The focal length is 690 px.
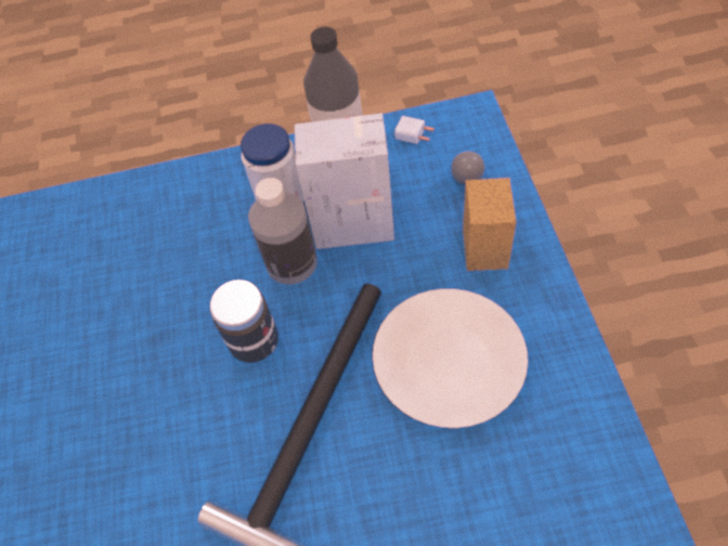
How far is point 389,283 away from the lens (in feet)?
2.775

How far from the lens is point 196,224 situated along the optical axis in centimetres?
91.9

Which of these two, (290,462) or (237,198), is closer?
(290,462)

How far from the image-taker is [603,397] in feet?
2.458

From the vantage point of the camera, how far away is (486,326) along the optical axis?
2.601 ft

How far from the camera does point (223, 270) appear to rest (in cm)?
87.6

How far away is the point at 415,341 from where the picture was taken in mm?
796

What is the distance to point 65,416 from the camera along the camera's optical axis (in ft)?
2.574

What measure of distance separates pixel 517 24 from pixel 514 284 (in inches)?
70.42

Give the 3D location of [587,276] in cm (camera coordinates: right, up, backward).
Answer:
(57.7, -1.0, -182.5)

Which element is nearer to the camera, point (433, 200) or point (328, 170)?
point (328, 170)

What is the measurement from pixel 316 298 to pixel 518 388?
0.851 feet

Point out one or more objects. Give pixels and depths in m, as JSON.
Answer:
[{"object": "ball", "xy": [467, 167], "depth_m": 0.883}, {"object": "bottle", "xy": [282, 233], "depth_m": 0.769}, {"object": "box", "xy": [489, 223], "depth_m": 0.765}, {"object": "hammer", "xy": [295, 440], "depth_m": 0.723}]

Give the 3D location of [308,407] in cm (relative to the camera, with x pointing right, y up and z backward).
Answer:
(-6.0, -14.4, -74.1)

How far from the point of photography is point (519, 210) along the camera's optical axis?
0.888 m

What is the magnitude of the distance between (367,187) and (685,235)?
1.367 meters

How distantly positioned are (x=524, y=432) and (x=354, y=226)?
30.8 centimetres
